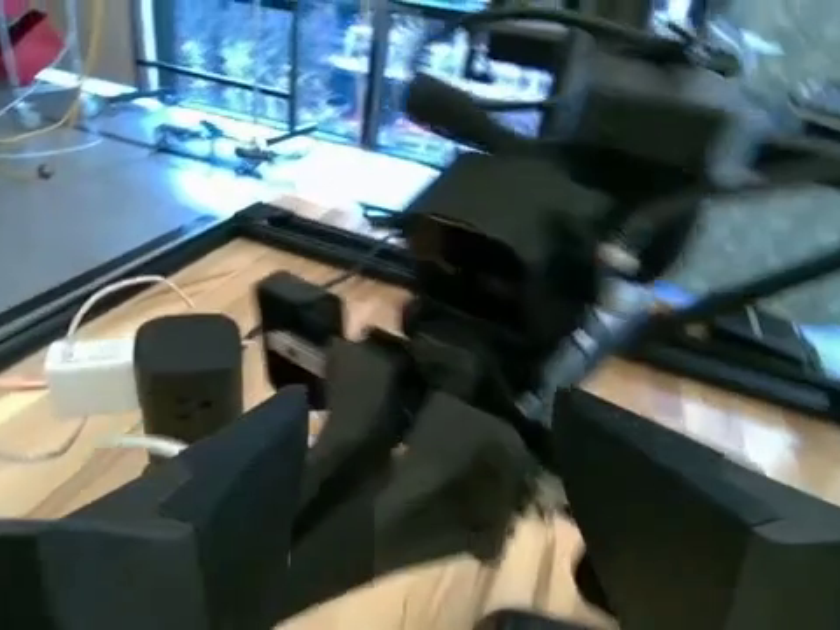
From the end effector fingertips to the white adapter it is 26.9 cm.
